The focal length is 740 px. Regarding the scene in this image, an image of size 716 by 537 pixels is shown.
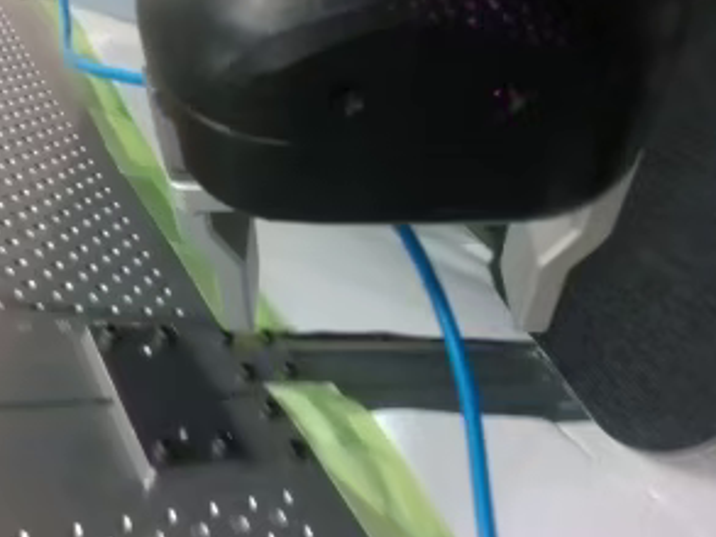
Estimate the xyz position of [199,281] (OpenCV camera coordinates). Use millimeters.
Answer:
(-102, 9, 473)

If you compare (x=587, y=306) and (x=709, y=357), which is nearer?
(x=709, y=357)

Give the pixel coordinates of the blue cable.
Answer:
(453,347)

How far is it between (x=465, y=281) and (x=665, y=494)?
24.9cm

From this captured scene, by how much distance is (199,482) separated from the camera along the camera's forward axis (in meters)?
0.326

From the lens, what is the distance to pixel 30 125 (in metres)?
0.553

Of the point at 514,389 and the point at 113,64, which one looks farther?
the point at 113,64

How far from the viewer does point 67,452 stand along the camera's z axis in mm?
307

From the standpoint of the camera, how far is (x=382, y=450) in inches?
15.80

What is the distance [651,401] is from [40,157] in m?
0.482

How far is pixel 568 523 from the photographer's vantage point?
43.9cm

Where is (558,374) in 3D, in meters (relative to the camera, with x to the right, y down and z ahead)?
(0.164, 0.087, 0.615)

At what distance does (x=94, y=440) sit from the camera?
1.048ft

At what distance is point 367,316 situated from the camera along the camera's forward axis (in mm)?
548

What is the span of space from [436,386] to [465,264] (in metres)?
0.234

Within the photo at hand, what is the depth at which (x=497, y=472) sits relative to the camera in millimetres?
451

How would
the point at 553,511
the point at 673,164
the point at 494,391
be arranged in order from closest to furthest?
the point at 553,511 < the point at 494,391 < the point at 673,164

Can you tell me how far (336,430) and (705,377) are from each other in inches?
12.19
